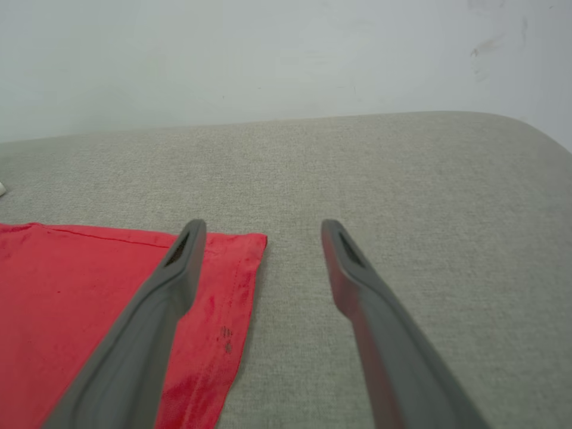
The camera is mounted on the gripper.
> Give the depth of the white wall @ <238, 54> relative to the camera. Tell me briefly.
47.7 centimeters.
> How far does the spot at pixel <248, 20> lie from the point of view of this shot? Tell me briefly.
Roughly 44.4 centimeters from the viewpoint.
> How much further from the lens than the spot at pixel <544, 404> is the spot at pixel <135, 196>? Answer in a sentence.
The spot at pixel <135, 196> sits 11.0 centimeters further back.
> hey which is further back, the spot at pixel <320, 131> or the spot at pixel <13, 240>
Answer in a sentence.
The spot at pixel <320, 131> is further away.
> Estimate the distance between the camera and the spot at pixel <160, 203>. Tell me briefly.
Approximately 24.9 centimeters.
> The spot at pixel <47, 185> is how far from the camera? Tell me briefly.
28.4 centimeters.
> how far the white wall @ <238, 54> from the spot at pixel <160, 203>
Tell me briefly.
Looks like 34.7 centimeters.
